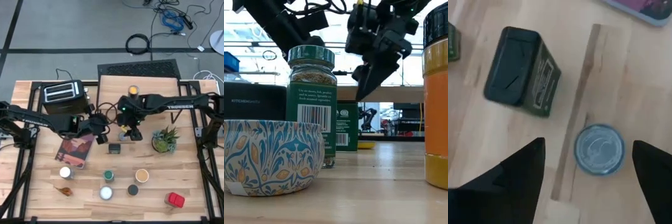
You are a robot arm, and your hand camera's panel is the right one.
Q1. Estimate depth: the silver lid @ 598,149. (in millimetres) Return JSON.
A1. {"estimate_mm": 194}

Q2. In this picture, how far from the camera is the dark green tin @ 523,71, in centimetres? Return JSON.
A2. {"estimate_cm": 13.9}

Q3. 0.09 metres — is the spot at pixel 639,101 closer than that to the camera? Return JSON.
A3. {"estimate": false}

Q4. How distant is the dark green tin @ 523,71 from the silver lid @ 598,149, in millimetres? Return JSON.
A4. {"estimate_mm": 106}

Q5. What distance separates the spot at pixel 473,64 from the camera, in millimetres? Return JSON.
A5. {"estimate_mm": 244}

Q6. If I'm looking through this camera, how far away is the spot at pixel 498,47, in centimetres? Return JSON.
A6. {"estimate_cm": 14.4}

